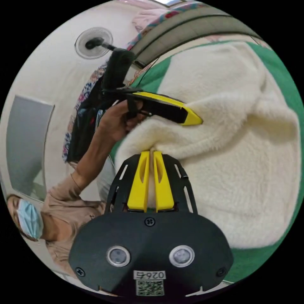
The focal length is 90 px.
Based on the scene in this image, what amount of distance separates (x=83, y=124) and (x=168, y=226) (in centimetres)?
93.8

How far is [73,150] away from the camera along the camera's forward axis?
702mm

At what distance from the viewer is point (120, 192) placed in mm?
68

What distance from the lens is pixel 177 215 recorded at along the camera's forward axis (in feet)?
0.153

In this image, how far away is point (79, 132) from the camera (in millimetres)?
659

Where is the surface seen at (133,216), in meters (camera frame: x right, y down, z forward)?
(-0.011, 0.039, 0.046)

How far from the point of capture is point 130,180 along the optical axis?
79 millimetres

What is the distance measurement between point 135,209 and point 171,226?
0.098ft

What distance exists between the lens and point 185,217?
4.5cm

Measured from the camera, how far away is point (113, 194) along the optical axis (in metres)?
0.067

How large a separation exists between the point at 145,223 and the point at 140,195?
0.083ft

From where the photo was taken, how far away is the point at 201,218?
4.4cm

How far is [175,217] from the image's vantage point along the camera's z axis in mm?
46

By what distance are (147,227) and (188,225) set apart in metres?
0.024

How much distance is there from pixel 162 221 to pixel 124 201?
0.109ft

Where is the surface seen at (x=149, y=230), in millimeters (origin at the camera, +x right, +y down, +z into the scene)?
(-2, 44, 40)

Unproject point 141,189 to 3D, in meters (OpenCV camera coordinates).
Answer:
(-0.009, 0.030, 0.072)

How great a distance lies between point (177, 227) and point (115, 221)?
0.038 m
